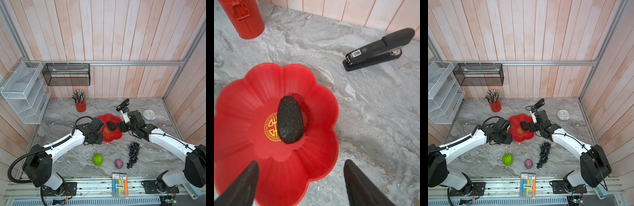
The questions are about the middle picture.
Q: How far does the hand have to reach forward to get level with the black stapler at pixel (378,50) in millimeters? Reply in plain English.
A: The fingertips would draw even with the black stapler at pixel (378,50) after a forward move of 219 millimeters.
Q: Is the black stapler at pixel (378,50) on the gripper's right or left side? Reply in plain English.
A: The side of the gripper that the black stapler at pixel (378,50) is on is the right.
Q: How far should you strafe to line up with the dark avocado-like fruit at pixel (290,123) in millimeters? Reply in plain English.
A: Relative to the jaws, the side-to-side position of the dark avocado-like fruit at pixel (290,123) is 15 millimeters left.
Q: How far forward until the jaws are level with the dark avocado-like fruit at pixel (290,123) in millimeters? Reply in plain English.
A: Only counting the approach direction, the dark avocado-like fruit at pixel (290,123) is forward of the fingertip plane by 104 millimeters.
